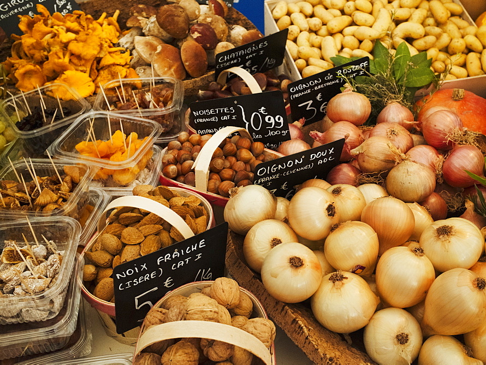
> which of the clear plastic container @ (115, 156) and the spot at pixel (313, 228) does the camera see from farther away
The clear plastic container @ (115, 156)
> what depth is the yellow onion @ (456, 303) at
24.1 inches
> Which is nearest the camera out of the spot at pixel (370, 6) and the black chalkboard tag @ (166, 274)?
The black chalkboard tag @ (166, 274)
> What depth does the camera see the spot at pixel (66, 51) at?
41.0 inches
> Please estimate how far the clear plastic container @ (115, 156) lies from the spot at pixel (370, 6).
26.4 inches
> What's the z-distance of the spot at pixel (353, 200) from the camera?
28.9 inches
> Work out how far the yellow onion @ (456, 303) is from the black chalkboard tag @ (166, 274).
12.6 inches
